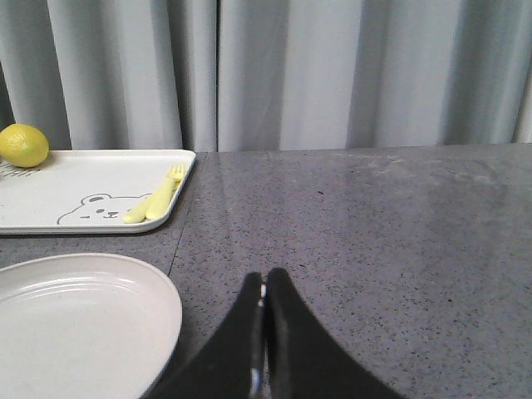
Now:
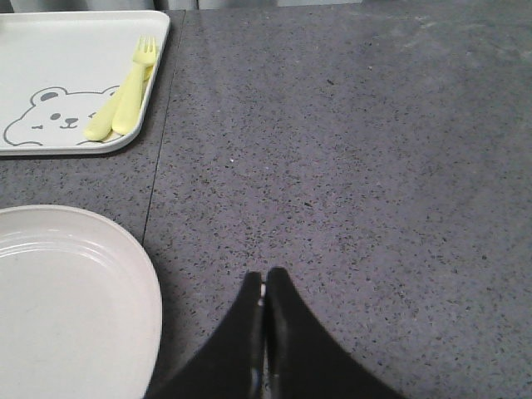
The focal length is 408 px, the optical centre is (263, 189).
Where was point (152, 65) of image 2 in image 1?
[180, 181]
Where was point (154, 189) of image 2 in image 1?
[176, 256]
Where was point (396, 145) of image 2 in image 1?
[374, 230]
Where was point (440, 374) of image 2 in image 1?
[416, 377]
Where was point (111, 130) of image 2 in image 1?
[145, 218]
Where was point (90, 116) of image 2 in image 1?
[128, 210]
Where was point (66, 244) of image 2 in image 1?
[103, 286]
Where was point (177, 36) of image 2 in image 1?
[200, 167]
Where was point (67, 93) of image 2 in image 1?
[111, 197]
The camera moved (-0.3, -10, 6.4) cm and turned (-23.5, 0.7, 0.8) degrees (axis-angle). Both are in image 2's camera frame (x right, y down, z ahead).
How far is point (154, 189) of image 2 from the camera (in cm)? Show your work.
Same point in image 1: (176, 256)
Lens distortion: small
With the camera's turn undone = (176, 256) rotated by (23.5, -0.7, -0.8) degrees = (169, 87)
Shift in y = 87 - 189 = -102 px
Pixels from centre = 87 - 189 = -102 px
Depth = (focal length · move down - pixels from centre · move ahead) / shift = (408 · (-10) - (-102) · 6.4) / (-102) = (-4080 - (-652.8)) / (-102) = -3427.2 / (-102) = 33.6 cm
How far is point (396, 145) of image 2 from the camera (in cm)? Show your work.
Same point in image 1: (374, 230)
Lens distortion: small
With the camera's turn undone = (374, 230) rotated by (23.5, -0.7, -0.8) degrees = (373, 57)
Shift in y = 57 - 145 = -88 px
Pixels from centre = 57 - 189 = -132 px
Depth = (focal length · move down - pixels from centre · move ahead) / shift = (408 · (-10) - (-132) · 6.4) / (-88) = (-4080 - (-844.8)) / (-88) = -3235.2 / (-88) = 36.8 cm
